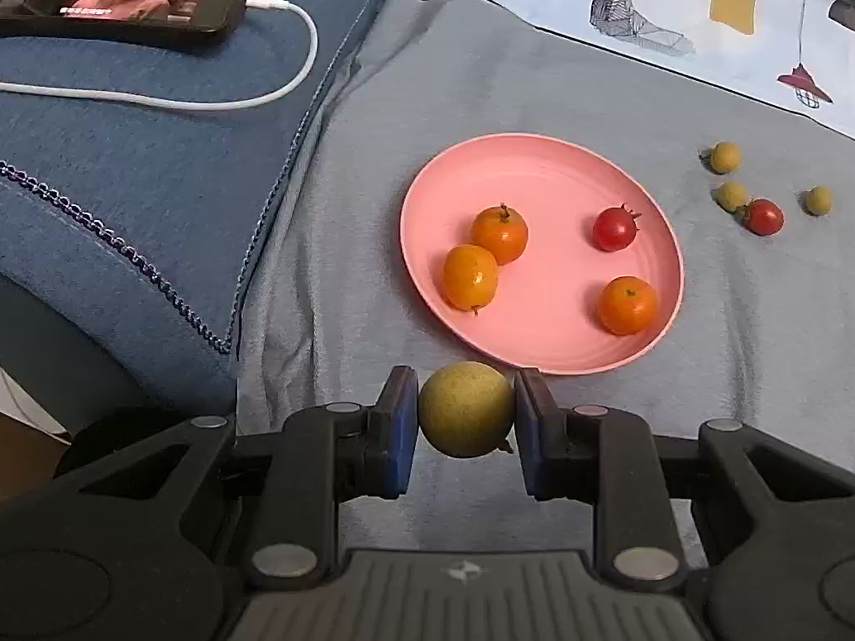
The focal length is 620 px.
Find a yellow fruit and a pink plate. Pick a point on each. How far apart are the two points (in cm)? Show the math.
Yellow fruit: at (465, 405), depth ~ 12.6 cm
Pink plate: at (537, 323), depth ~ 39.1 cm
Gap across the image ~ 5.0 cm
Depth gap = 39.1 - 12.6 = 26.5 cm
Total distance = sqrt(gap across the image**2 + depth gap**2) = sqrt(5.0**2 + 26.5**2) = 27.0 cm
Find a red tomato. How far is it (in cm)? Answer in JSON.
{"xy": [616, 227], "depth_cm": 43.0}
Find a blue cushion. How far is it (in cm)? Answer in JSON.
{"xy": [28, 189], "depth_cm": 20.6}
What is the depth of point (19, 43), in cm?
24.3
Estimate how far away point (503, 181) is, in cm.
45.7
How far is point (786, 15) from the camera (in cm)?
67.8
